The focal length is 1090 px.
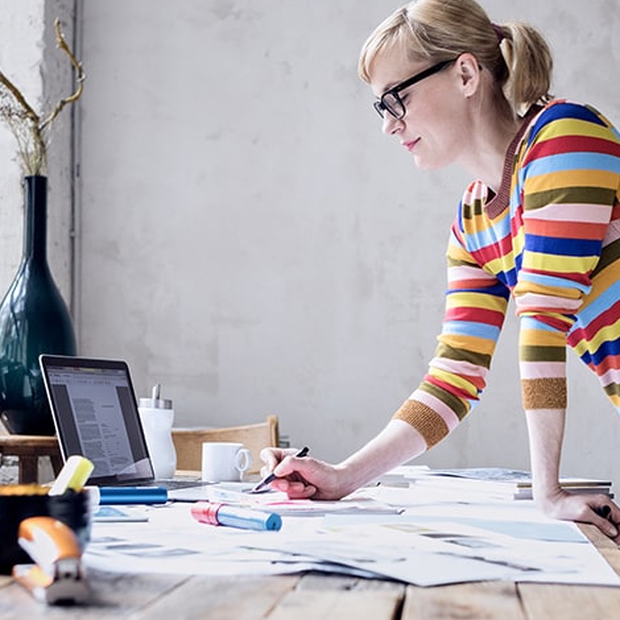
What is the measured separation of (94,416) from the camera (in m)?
1.87

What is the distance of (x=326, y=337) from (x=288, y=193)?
19.8 inches

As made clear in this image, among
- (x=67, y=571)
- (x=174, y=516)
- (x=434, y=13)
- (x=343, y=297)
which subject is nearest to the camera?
(x=67, y=571)

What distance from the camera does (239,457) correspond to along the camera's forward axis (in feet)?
6.43

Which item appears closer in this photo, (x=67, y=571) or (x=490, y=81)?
(x=67, y=571)

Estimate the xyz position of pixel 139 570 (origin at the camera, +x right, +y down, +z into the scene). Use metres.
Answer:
(-0.15, 0.23, 0.99)

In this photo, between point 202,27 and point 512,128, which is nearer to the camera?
point 512,128

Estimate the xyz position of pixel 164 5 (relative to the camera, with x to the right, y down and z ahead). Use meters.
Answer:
(-0.50, -1.04, 3.72)

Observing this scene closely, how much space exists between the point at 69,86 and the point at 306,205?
88 cm

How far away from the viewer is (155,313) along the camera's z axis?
145 inches

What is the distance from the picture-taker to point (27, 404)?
2562 millimetres

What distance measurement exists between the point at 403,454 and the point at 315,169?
2.06 metres

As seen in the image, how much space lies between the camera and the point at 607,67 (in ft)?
11.9

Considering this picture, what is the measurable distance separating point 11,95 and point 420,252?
1.39 metres

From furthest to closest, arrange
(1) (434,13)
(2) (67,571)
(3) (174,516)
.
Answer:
(1) (434,13), (3) (174,516), (2) (67,571)

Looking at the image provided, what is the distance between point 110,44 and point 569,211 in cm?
261

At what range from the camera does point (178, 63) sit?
12.2 feet

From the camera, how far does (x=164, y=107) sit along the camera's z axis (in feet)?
12.2

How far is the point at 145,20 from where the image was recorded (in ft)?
12.2

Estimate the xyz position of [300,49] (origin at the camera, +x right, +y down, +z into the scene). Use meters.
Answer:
(-0.03, -0.89, 3.70)

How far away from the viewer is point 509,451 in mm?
3604

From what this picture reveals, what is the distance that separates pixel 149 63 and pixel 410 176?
970mm
